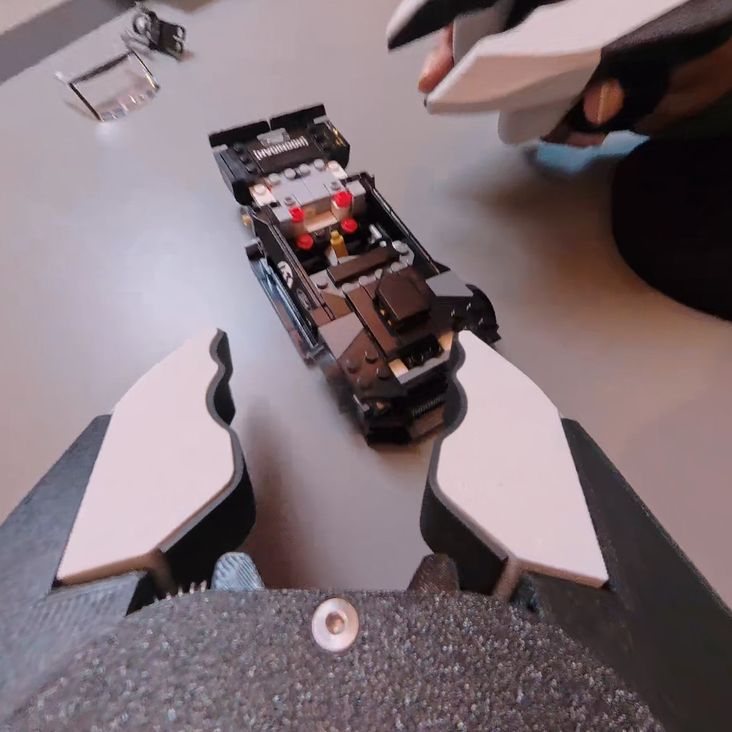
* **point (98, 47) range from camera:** 25.3 centimetres.
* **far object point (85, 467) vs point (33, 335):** Point (33, 335).
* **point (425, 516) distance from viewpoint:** 7.6 centimetres.
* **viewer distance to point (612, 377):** 18.4 centimetres.
